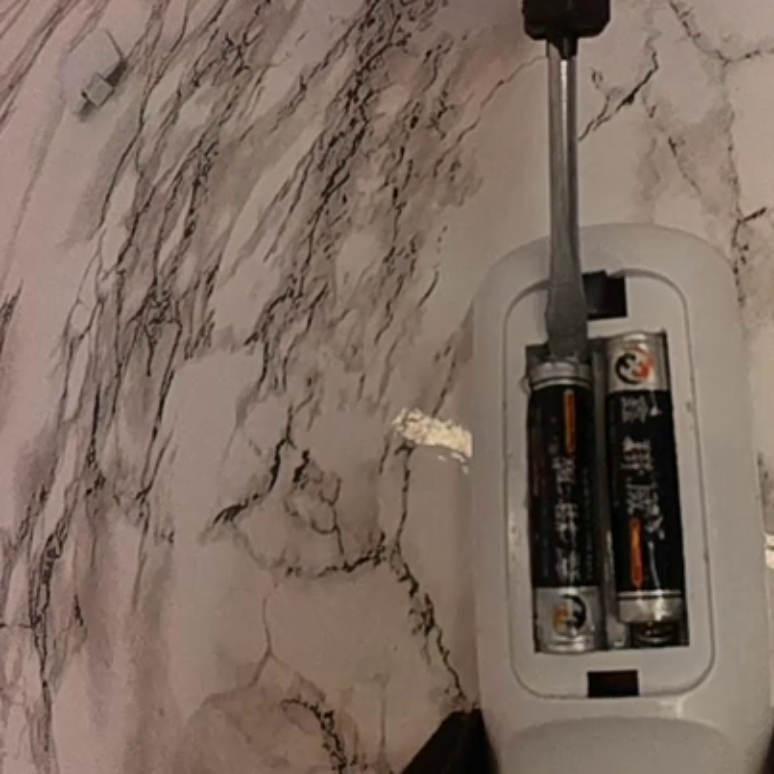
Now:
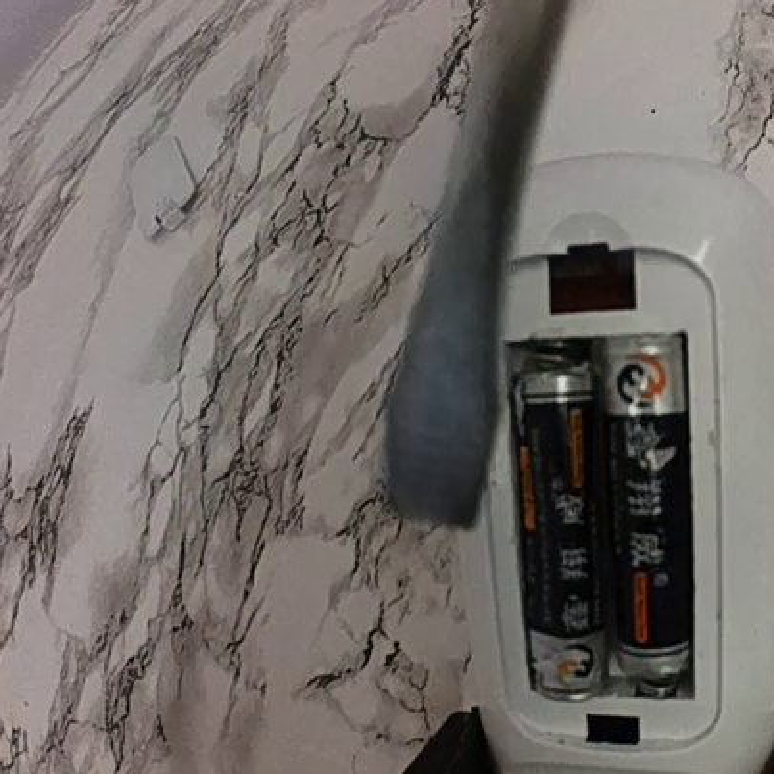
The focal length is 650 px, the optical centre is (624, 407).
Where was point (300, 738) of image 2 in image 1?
[208, 589]
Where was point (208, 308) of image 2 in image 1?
[130, 160]
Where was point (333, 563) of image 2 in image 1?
[240, 375]
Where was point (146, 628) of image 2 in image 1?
[63, 499]
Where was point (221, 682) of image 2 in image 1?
[131, 540]
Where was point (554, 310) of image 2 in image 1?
moved
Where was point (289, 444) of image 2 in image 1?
[200, 263]
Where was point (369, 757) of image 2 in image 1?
[280, 600]
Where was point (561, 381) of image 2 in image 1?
moved
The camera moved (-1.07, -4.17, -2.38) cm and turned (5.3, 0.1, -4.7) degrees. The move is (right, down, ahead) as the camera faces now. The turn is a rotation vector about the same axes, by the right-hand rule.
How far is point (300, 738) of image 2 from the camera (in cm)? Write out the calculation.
Same point in image 1: (208, 589)
Lens distortion: too large to triangulate
Depth ≈ 13.6 cm
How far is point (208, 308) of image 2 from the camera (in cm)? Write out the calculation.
Same point in image 1: (130, 160)
Lens distortion: too large to triangulate
Depth ≈ 18.0 cm
